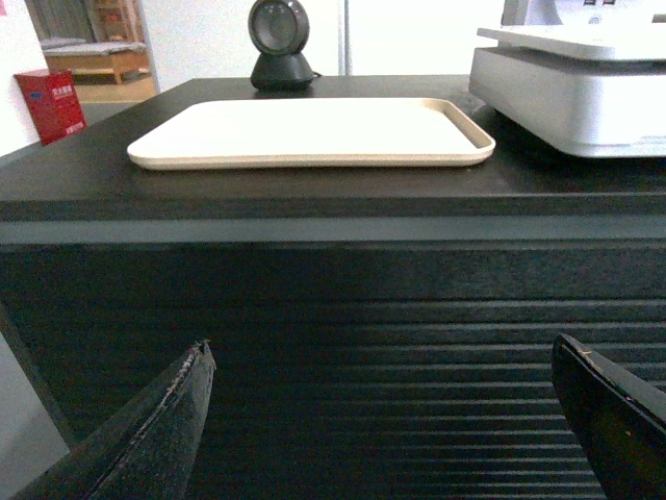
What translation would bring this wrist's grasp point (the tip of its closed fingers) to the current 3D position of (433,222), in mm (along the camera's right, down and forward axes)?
(55, -49, 199)

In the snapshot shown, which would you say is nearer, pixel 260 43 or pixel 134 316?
pixel 134 316

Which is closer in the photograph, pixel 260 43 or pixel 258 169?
pixel 258 169

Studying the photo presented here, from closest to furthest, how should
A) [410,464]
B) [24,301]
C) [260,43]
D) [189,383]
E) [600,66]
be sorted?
[189,383] < [600,66] < [24,301] < [410,464] < [260,43]

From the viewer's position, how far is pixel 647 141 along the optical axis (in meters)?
0.298

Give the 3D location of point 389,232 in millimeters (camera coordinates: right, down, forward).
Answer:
(33, -19, 305)

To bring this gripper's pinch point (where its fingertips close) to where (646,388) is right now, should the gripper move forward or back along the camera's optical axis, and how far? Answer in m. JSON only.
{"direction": "back", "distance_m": 0.024}

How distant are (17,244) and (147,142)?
0.437 feet

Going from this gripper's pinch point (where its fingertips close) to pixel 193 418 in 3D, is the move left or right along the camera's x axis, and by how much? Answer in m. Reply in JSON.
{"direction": "left", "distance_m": 0.041}

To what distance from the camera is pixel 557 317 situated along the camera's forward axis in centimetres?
33.2

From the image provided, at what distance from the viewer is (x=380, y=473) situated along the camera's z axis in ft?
1.426

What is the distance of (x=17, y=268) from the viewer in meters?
0.326

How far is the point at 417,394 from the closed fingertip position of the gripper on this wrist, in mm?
299

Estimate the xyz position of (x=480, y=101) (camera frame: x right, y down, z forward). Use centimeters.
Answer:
(18.3, -21.2, 56.2)

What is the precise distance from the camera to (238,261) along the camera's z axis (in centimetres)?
31.2

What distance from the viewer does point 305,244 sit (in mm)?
309

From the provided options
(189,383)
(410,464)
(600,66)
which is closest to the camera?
(189,383)

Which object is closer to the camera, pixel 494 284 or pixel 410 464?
pixel 494 284

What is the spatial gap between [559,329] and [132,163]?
391mm

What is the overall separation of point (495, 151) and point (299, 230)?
0.196 metres

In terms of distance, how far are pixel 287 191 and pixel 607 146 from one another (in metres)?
0.233

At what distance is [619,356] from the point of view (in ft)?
1.146

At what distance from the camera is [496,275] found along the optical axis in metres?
0.315

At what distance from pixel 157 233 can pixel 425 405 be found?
0.894 ft

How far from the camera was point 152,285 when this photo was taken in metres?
0.326

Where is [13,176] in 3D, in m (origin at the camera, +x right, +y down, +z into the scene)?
(-0.273, -0.068, 0.343)

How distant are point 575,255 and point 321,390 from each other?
23.4 cm
